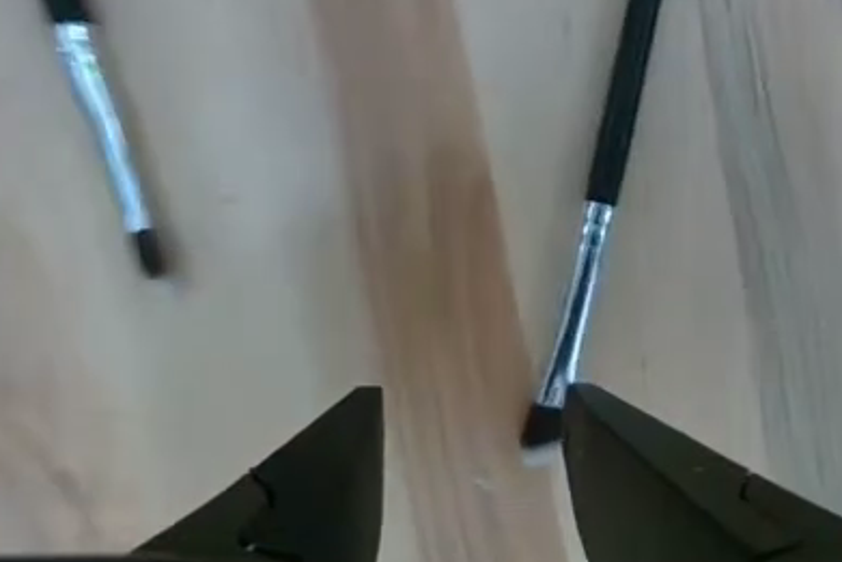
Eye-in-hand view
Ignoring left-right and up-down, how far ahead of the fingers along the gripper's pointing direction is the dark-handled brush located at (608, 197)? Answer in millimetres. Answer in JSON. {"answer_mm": 35}
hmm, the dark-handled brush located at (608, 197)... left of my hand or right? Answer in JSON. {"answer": "right"}
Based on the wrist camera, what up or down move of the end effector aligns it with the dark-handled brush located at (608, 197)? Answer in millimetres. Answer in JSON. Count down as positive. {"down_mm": -28}
